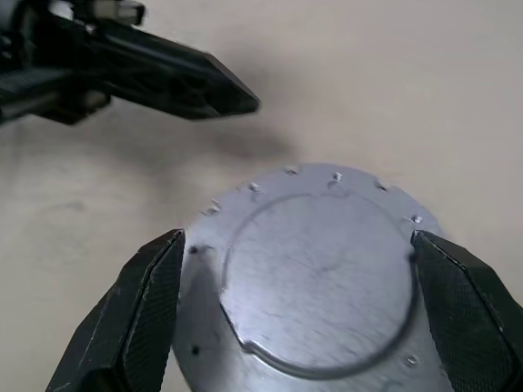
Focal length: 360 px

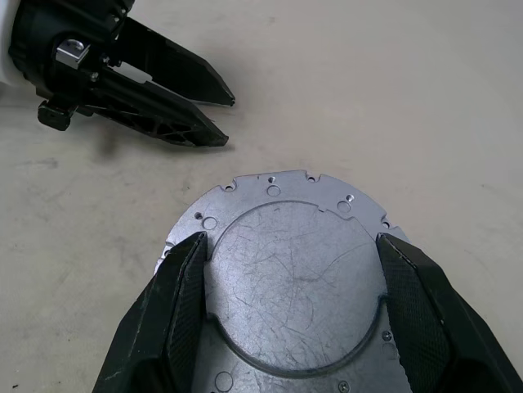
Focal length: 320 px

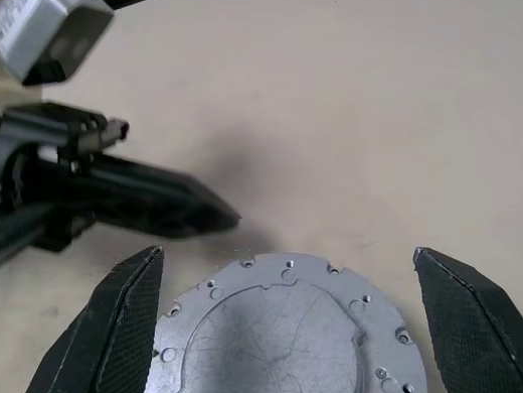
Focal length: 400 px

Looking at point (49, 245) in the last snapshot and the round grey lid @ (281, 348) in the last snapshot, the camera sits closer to the round grey lid @ (281, 348) in the last snapshot.
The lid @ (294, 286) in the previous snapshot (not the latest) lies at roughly 9.7 cm from the camera.
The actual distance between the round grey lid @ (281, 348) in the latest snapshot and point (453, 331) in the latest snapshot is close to 4.5 cm.
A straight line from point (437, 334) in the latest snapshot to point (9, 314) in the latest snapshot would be 20.9 cm long.
